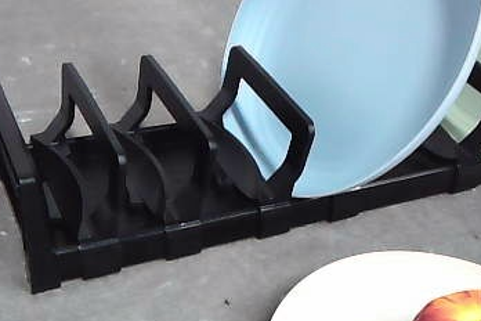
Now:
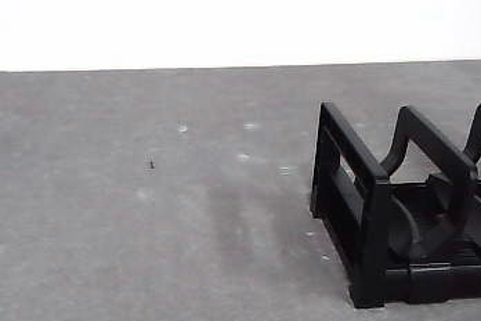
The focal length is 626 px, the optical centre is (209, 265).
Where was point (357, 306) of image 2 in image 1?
[33, 291]
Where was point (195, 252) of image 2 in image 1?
out of view
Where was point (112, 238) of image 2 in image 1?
out of view
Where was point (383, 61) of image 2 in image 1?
out of view
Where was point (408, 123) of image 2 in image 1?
[70, 82]
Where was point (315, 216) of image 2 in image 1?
out of view
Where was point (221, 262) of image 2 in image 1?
out of view
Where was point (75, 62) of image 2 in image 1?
out of view
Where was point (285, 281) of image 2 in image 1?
out of view
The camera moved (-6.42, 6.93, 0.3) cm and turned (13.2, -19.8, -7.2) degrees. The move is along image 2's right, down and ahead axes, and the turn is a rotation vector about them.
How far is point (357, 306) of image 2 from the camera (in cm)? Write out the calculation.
Same point in image 1: (33, 291)
Lens distortion: small
Corrected for the turn = (33, 291) rotated by (-13.2, 19.8, 7.2) degrees = (241, 428)
Shift in y = 428 - 306 = 122 px
Pixels from centre = 428 - 265 = 163 px
Depth = (focal length * move down - pixels from centre * move ahead) / shift = (626 * 6.93 - 163 * 0.3) / 122 = (4338.18 - 48.9) / 122 = 4289.28 / 122 = 35.2 cm
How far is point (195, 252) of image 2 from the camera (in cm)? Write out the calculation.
Same point in image 1: out of view, so can't triangulate
Depth ~ 40.1 cm
